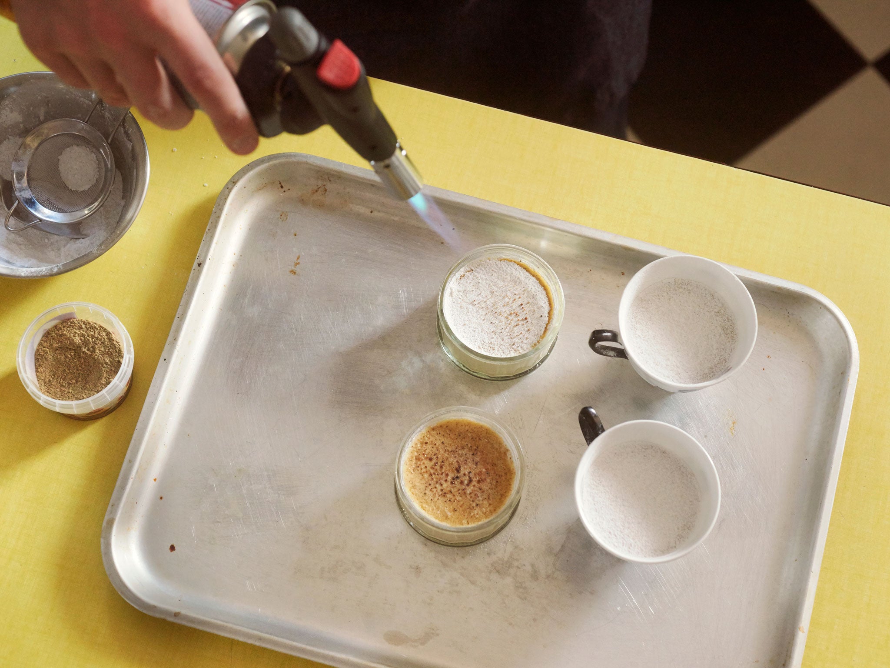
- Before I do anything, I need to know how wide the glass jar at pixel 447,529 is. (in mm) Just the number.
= 83
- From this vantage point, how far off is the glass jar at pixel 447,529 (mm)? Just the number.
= 608
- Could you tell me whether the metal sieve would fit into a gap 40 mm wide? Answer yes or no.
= no
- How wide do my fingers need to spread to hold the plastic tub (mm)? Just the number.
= 76
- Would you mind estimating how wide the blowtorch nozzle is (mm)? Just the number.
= 20
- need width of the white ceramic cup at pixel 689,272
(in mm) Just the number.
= 89
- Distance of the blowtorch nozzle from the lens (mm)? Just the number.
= 554
